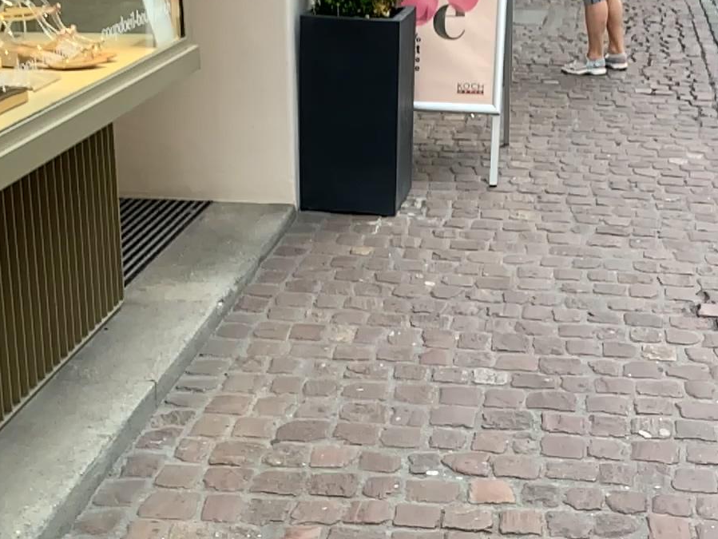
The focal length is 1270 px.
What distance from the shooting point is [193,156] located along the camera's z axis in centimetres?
450

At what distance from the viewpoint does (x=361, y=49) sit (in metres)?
4.34

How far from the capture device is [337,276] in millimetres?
3949

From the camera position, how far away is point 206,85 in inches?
174

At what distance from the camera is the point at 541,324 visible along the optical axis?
3.58 meters

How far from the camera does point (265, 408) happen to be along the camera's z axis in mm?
3118

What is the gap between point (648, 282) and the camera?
3.88 m

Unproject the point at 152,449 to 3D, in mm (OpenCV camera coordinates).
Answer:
(-464, 404, 2929)

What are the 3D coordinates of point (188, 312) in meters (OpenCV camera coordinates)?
(-0.47, 0.12, 3.52)

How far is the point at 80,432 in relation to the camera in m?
2.85

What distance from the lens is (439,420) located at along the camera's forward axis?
305cm

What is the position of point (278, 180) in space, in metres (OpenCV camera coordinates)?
(-0.28, -0.31, 4.46)
